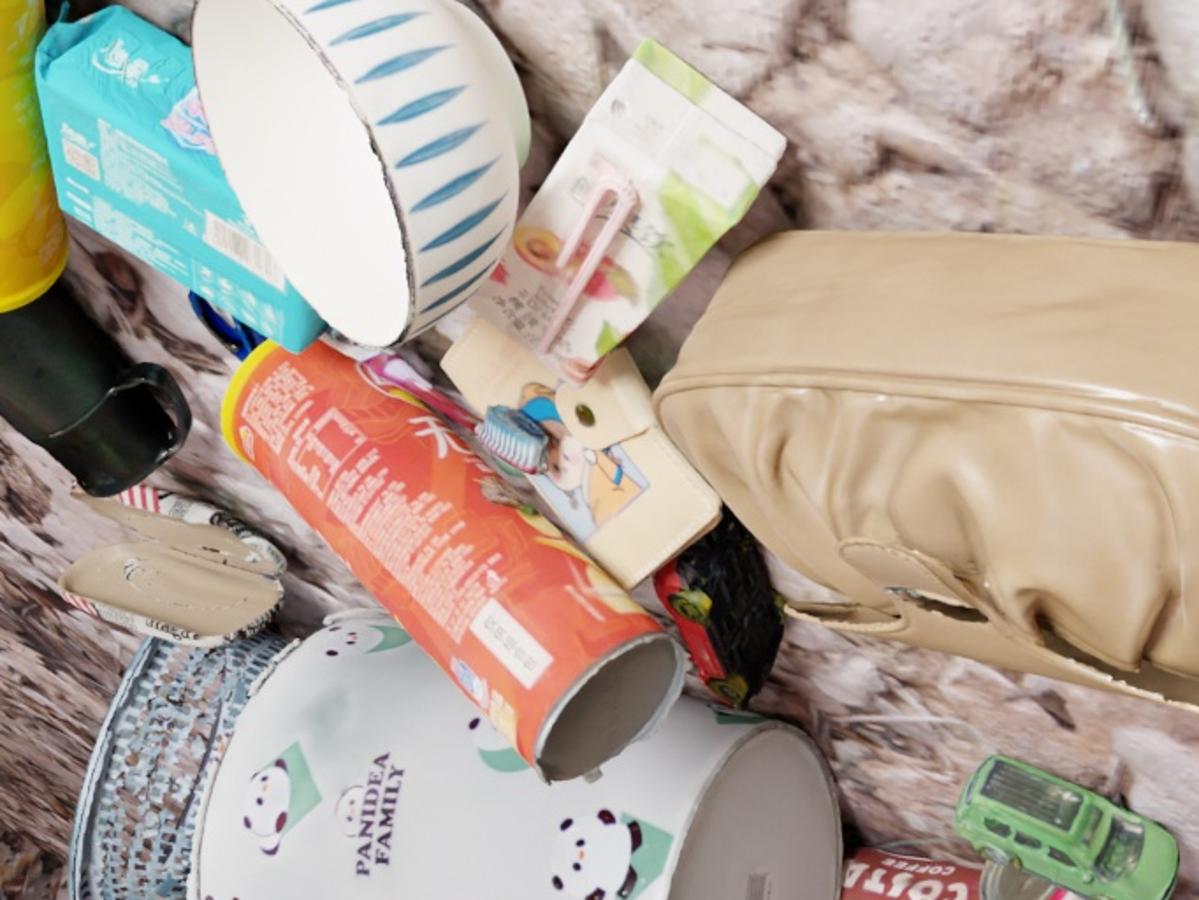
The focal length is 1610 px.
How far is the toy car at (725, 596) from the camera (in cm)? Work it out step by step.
Opposite edges: (689, 546), (761, 689)
Real size across the line of sight ≈ 6.5 cm
Size in the image = √((761 − 689)² + (689 − 546)²) = 160 px
Distance from the camera = focal length × real size ÷ size in the image = 1610 × 6.5 ÷ 160 = 65.4 cm
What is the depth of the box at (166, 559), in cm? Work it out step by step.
Opposite edges: (74, 494), (286, 565)
Real size across the line of sight ≈ 13.1 cm
Size in the image = √((286 − 74)² + (565 − 494)²) = 224 px
Distance from the camera = focal length × real size ÷ size in the image = 1610 × 13.1 ÷ 224 = 94.2 cm
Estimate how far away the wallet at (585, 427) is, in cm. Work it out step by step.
Opposite edges: (450, 321), (644, 581)
Real size across the line of sight ≈ 11.8 cm
Size in the image = √((644 − 450)² + (581 − 321)²) = 324 px
Distance from the camera = focal length × real size ÷ size in the image = 1610 × 11.8 ÷ 324 = 58.6 cm
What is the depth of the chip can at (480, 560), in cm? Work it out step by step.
Opposite edges: (252, 352), (638, 735)
Real size across the line of sight ≈ 20.9 cm
Size in the image = √((638 − 252)² + (735 − 352)²) = 544 px
Distance from the camera = focal length × real size ÷ size in the image = 1610 × 20.9 ÷ 544 = 61.9 cm
